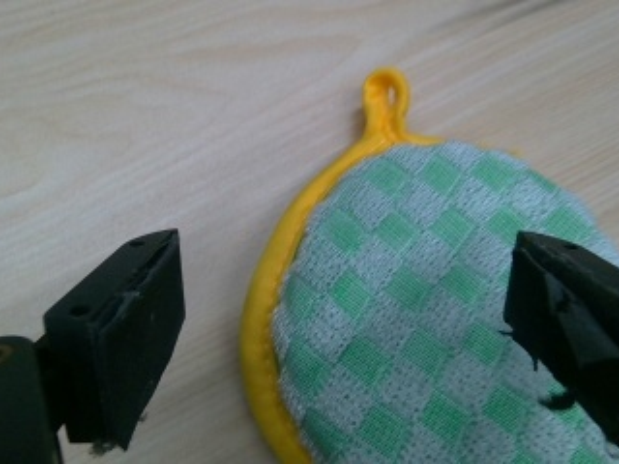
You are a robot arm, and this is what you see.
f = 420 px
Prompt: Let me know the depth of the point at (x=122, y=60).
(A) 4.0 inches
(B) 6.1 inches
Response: B

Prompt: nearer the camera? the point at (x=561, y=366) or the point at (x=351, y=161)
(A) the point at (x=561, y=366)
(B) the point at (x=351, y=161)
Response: A

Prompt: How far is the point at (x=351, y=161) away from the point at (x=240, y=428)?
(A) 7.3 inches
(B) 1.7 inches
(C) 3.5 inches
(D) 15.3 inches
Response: C

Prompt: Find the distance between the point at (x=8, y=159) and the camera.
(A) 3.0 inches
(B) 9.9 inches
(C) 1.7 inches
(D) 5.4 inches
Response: D

